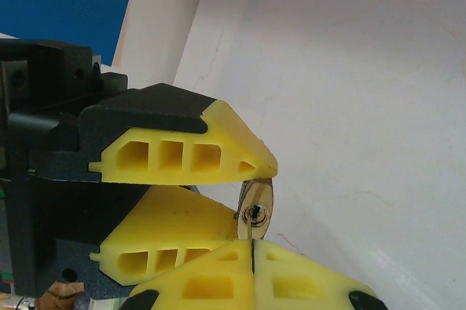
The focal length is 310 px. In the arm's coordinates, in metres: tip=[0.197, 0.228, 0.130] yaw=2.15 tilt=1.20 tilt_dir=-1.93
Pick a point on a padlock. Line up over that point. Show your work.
Padlock: pixel (256, 210)
Where the gripper would land: (452, 263)
Gap right in the image: about -0.015 m
Gap up in the image: about 0.017 m
Image right, in the arm's axes = (cos(yaw), sin(yaw)) = (cos(2.15), sin(2.15)) = (-0.547, 0.837)
Image up, in the arm's axes = (-sin(yaw), cos(yaw)) = (-0.837, -0.547)
Move = gap right * image right + gap up * image up = -0.015 * (-0.547, 0.837) + 0.017 * (-0.837, -0.547) = (-0.006, -0.022) m
New position = tip + move = (0.197, 0.228) + (-0.006, -0.022) = (0.191, 0.206) m
Length of the move = sqrt((-0.006)^2 + (-0.022)^2) = 0.023 m
Lined up already (within 0.02 m)? 0.023 >= 0.02, so no
